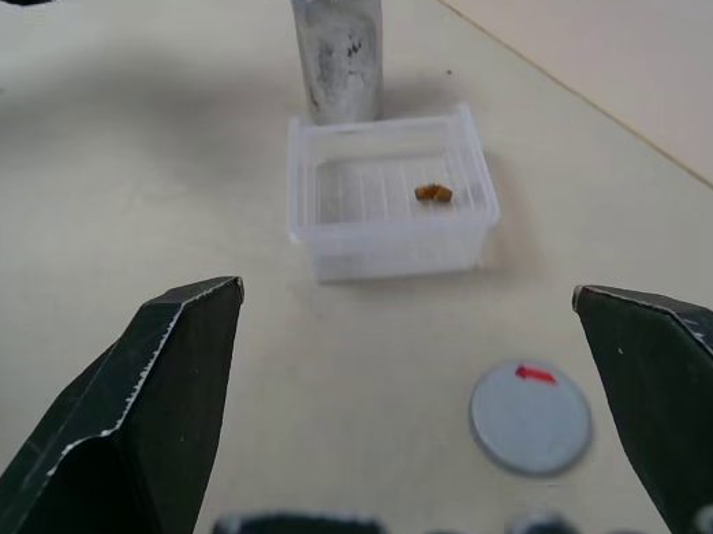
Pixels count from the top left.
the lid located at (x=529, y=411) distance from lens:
23.2 centimeters.
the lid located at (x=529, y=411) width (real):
5.1 centimeters.
